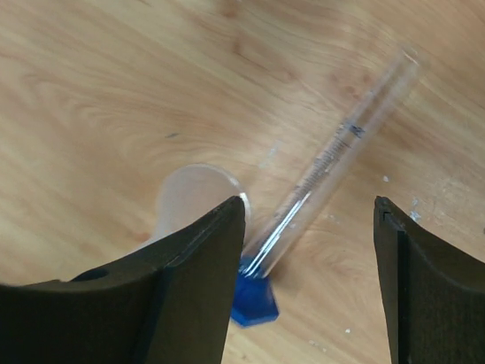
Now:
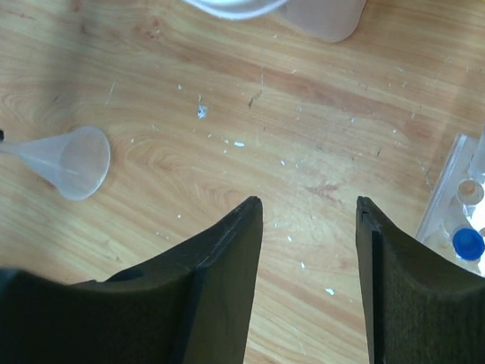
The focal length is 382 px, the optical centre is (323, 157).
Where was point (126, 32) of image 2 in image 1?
[312, 76]
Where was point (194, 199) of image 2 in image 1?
[373, 318]
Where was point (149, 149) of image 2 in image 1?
[319, 243]
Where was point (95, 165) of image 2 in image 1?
hidden
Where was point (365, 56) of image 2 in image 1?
out of view
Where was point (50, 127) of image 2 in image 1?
[158, 172]
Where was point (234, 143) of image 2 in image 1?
hidden
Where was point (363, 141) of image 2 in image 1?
out of view
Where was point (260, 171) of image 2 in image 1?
hidden
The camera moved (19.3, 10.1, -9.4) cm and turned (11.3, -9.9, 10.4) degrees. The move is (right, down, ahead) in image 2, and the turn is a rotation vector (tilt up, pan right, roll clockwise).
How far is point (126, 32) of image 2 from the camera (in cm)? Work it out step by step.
Match in image 1: (312, 76)
Lens distortion: small
With the camera's turn undone = (312, 76) rotated by (-11.3, 9.9, -10.4) degrees = (370, 149)
Shift in x = 370 - 126 = 244 px
Pixels from centre = 370 - 323 = 47 px
Depth = (focal length * move right - pixels from centre * move ahead) / shift = (382 * 19.3 - 47 * (-9.4)) / 244 = (7372.6 - (-441.8)) / 244 = 7814.4 / 244 = 32.0 cm
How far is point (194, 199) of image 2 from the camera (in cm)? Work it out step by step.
Match in image 1: (373, 318)
Lens distortion: small
With the camera's turn undone = (373, 318) rotated by (-11.3, 9.9, -10.4) degrees = (493, 406)
Shift in x = 493 - 194 = 299 px
Pixels from centre = 493 - 323 = 170 px
Depth = (focal length * move right - pixels from centre * move ahead) / shift = (382 * 19.3 - 170 * (-9.4)) / 299 = (7372.6 - (-1598)) / 299 = 8970.6 / 299 = 30.0 cm
